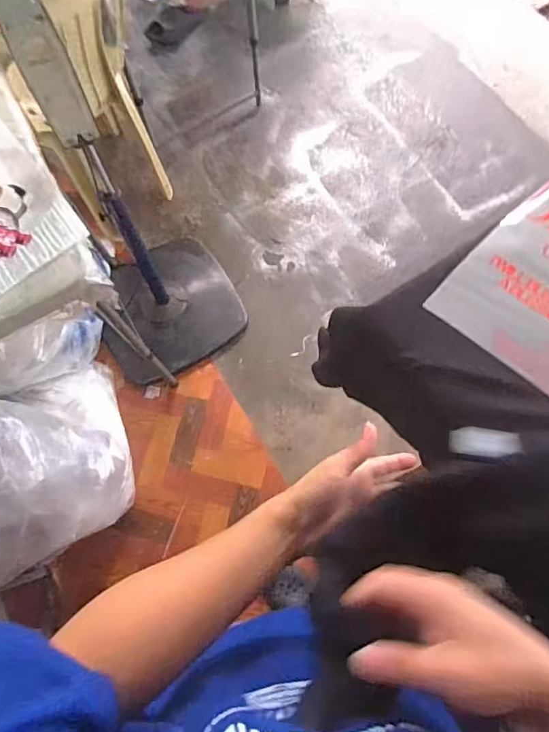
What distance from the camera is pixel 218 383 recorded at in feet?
5.115

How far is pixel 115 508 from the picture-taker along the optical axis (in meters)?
1.278

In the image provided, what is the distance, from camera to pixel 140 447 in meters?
1.475

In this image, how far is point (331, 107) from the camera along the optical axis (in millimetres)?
1965

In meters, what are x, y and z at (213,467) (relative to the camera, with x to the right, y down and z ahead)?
(-0.185, 0.305, 1.480)

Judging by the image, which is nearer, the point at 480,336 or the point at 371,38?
the point at 480,336

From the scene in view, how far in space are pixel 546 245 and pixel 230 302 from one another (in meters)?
1.075

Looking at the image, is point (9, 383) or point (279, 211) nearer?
point (9, 383)

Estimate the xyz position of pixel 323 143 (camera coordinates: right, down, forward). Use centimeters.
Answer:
(17.9, -83.9, 189.5)

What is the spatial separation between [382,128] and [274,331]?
3.075 ft

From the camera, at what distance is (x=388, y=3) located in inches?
86.09

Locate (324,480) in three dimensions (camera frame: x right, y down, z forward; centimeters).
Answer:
(4.4, 10.5, 45.6)

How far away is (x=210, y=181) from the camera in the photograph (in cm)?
187.3

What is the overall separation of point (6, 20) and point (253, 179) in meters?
1.196

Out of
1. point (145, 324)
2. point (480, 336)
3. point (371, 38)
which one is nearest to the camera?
point (480, 336)

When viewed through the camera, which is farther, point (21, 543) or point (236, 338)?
point (236, 338)

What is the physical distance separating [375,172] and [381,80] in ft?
1.505

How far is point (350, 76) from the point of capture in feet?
6.627

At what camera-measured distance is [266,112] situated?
198.2 cm

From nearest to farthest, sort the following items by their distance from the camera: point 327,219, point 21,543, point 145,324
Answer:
point 21,543
point 145,324
point 327,219

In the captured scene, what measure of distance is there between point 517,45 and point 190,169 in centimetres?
141.0

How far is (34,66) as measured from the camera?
78.9 centimetres

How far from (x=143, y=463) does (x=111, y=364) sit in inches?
13.45
